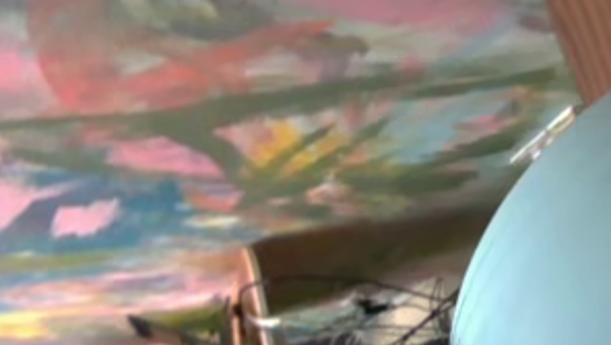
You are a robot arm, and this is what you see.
depth of the spot at pixel [314, 234]
Use cm. Answer: 147.1 centimeters.
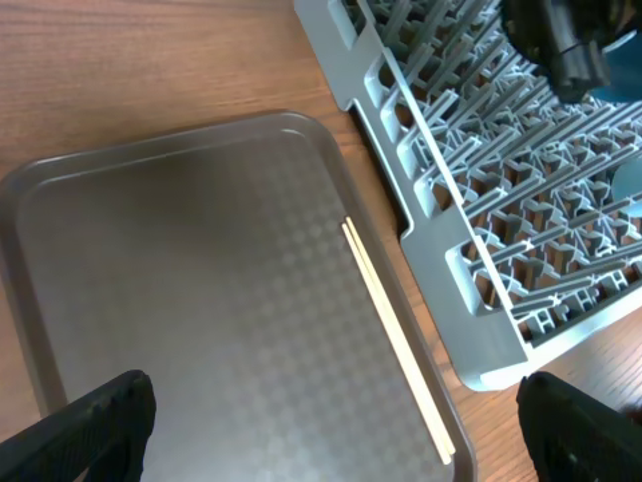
depth of the spot at pixel [412, 158]
Use cm. Answer: 40.5 centimeters.
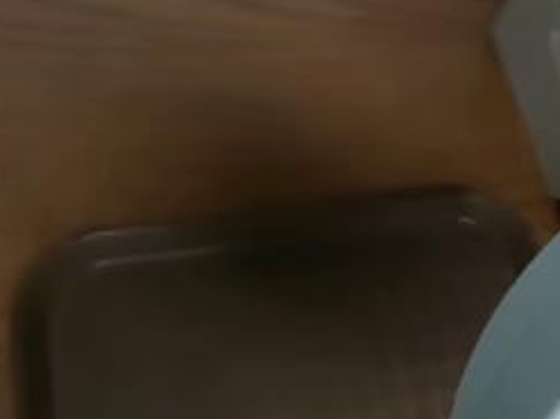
depth of the spot at pixel [189, 62]
Use cm. Answer: 50.2 centimeters.
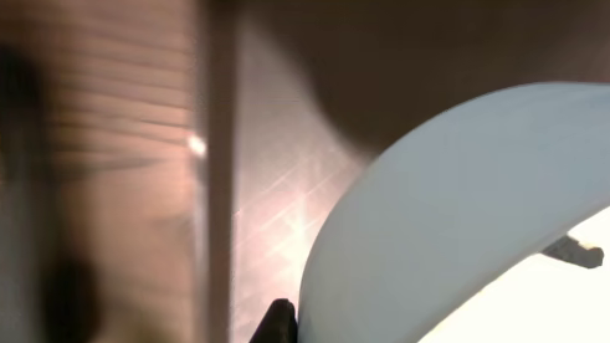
depth of the spot at pixel [257, 182]
Use cm. Answer: 16.9 centimeters.
